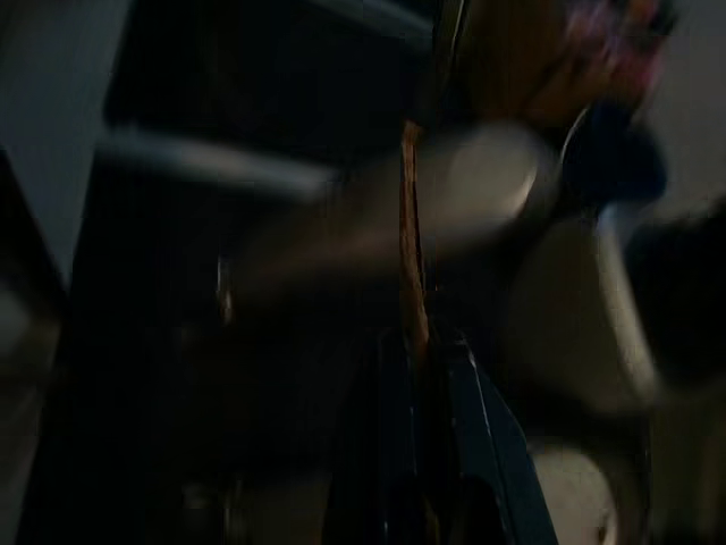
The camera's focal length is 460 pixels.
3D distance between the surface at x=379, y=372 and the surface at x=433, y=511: 2.5 cm
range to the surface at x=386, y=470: 6.8 cm
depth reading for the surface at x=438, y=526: 6.9 cm
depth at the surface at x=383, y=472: 6.8 cm
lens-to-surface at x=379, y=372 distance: 8.6 cm
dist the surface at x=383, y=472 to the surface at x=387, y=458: 0.2 cm
